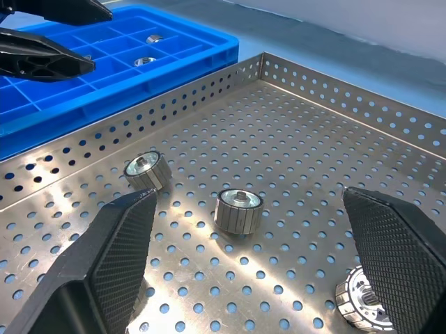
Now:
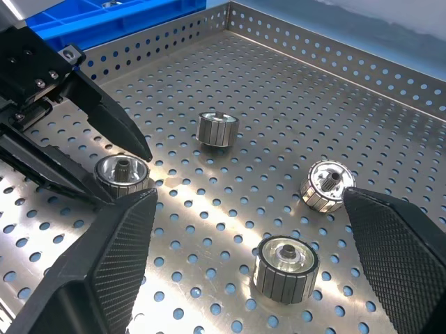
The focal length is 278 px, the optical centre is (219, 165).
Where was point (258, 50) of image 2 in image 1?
[292, 102]
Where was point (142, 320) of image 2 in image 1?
out of view
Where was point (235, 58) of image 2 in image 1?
[267, 112]
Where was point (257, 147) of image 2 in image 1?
[285, 228]
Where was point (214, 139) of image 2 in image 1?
[233, 225]
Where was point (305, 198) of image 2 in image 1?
[342, 308]
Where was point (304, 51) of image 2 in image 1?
[345, 104]
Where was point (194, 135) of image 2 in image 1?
[214, 211]
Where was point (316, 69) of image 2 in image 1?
[359, 123]
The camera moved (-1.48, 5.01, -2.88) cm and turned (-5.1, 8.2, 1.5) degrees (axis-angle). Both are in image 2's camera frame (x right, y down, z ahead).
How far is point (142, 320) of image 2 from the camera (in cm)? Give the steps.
Match in image 1: out of view, so can't triangulate
Depth by eye ≈ 16.1 cm
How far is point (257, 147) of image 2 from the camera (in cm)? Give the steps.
Match in image 1: (285, 228)
Lens distortion: small
Without the rotation = (285, 228) rotated by (5.1, -8.2, -1.5) degrees = (245, 200)
Shift in y = 200 - 147 = 53 px
Pixels from centre = 200 - 165 = 35 px
Depth = (focal length · move down - pixels from centre · move ahead) / shift = (278 · 5.01 - 35 · (-2.88)) / 53 = (1392.78 - (-100.8)) / 53 = 1493.58 / 53 = 28.2 cm
